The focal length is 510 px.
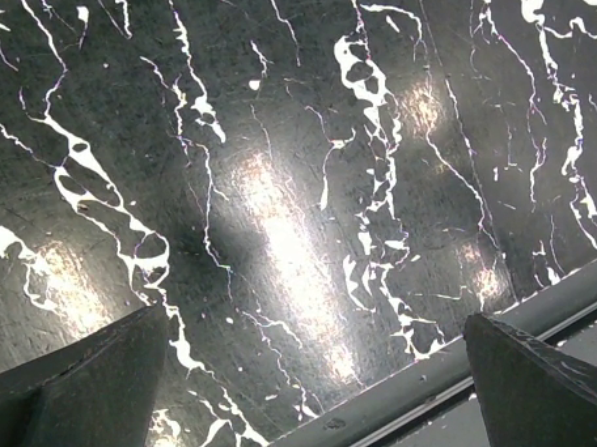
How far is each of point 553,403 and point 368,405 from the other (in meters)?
0.243

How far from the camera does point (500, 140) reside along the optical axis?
0.328 metres

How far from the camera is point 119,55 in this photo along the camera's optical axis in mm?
271

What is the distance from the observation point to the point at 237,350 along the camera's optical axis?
295 millimetres

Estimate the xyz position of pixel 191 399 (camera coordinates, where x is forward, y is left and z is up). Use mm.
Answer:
(291, 61, -102)

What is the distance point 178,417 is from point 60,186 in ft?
0.467

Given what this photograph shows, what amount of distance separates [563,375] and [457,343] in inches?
9.87

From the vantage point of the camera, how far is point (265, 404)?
30.1 cm

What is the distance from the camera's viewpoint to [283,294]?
30.0 cm

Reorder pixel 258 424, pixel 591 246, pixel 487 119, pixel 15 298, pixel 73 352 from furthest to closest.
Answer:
pixel 591 246 > pixel 487 119 > pixel 258 424 > pixel 15 298 > pixel 73 352

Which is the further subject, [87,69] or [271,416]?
[271,416]

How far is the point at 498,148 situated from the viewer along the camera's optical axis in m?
0.328

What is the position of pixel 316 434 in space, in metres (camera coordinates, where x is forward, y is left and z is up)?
(0.313, -0.011, -0.133)

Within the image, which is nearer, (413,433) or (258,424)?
(258,424)

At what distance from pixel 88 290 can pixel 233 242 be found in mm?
81

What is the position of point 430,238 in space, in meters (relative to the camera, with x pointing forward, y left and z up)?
(0.321, -0.084, -0.010)

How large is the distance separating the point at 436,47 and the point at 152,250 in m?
0.206

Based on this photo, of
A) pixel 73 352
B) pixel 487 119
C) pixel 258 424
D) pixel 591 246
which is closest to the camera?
pixel 73 352

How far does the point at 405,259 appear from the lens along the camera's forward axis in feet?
1.041

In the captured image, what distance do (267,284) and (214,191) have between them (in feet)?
0.201

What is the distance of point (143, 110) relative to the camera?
0.904 feet

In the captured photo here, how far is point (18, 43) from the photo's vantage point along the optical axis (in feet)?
0.854
